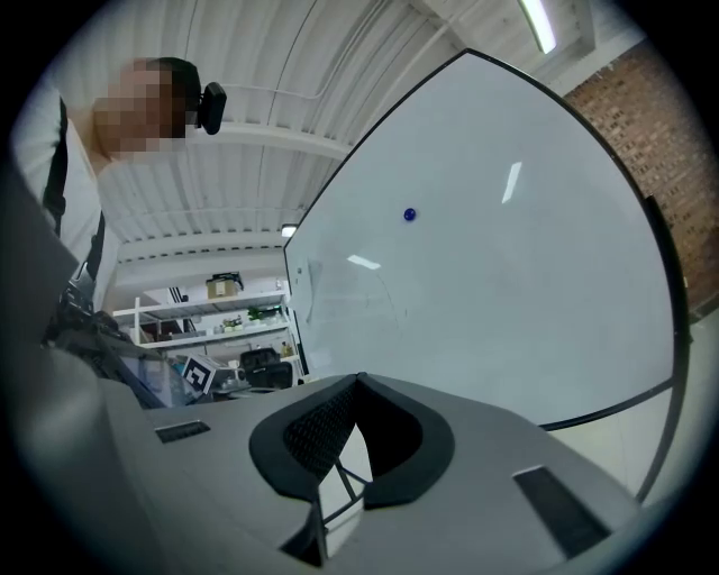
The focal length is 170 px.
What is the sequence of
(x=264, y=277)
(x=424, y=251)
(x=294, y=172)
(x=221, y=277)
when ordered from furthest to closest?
1. (x=264, y=277)
2. (x=221, y=277)
3. (x=294, y=172)
4. (x=424, y=251)

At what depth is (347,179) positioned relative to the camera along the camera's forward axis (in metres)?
0.57

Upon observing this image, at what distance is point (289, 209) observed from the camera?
237.9 centimetres

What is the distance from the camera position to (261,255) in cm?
301.1

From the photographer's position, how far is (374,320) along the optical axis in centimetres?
50.9

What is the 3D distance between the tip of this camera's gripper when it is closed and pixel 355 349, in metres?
0.50

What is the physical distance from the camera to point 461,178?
12.01 inches

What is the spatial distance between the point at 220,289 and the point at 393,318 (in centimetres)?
245.2

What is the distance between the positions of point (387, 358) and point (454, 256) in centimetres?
33.6

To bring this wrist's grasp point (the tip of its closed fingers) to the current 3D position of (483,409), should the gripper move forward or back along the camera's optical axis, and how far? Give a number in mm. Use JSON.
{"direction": "back", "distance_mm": 53}

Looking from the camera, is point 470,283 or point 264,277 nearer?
point 470,283

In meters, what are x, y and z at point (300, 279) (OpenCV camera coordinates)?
(-0.299, -0.040, 0.857)

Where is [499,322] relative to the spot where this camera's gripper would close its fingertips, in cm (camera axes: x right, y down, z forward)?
(28.5, 1.8, 16.6)

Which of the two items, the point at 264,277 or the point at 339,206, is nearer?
the point at 339,206

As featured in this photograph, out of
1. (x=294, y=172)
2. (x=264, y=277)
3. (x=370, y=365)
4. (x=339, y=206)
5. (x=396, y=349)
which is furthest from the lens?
(x=264, y=277)

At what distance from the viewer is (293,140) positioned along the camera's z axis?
1278mm

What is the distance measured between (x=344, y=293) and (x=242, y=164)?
6.769ft

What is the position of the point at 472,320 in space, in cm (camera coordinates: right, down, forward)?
(23.9, 7.1, 31.2)

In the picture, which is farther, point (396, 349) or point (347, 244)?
point (347, 244)

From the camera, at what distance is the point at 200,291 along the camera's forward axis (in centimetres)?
284.6

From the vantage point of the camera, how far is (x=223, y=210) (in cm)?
191.1

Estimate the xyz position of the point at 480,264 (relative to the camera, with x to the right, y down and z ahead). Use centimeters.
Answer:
(24.7, -4.5, 29.8)

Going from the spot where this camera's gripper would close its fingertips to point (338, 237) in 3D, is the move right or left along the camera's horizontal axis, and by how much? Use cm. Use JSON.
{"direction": "left", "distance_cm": 6.5}

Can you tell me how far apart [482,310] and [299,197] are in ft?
8.54

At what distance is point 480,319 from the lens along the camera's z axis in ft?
0.99

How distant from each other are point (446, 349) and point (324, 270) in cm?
53.4

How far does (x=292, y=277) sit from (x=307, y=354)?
1.431ft
